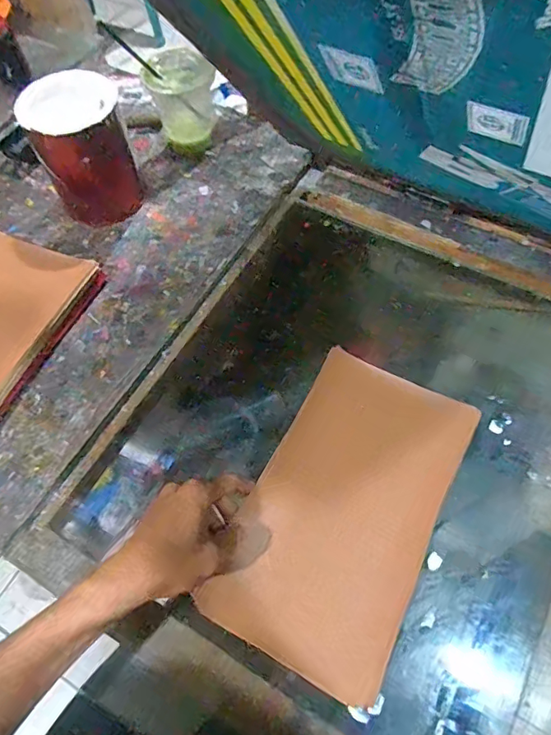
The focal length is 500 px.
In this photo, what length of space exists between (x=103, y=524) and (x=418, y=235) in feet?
1.605

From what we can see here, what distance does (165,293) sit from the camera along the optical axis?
0.588 meters

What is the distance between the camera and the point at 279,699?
40.5cm

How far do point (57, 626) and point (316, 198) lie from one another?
56.0 cm

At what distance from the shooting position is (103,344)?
549 mm

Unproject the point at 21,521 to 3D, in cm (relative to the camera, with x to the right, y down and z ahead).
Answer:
(-23.7, 14.4, 46.6)

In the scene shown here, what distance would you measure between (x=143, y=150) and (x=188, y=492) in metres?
0.510

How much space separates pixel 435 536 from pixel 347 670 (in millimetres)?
134

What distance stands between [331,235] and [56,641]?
1.665 ft

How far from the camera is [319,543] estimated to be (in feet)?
1.413

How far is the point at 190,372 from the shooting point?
1.786 feet

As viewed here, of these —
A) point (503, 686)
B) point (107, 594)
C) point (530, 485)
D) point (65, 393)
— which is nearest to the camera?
point (107, 594)

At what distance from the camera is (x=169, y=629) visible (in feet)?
1.401

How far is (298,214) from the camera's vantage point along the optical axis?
2.114ft

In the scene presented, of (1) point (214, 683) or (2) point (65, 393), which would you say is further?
(2) point (65, 393)

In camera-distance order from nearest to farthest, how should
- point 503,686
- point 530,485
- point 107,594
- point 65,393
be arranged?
point 107,594 < point 503,686 < point 530,485 < point 65,393

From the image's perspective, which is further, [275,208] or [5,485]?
[275,208]

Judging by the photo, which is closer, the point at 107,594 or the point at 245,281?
the point at 107,594

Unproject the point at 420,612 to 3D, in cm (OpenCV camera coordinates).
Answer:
(12.2, 20.5, 41.8)

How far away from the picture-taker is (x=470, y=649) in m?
0.406

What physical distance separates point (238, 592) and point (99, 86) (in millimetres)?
531

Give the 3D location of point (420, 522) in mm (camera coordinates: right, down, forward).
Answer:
(126, 135, 435)

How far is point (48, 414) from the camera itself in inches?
20.08
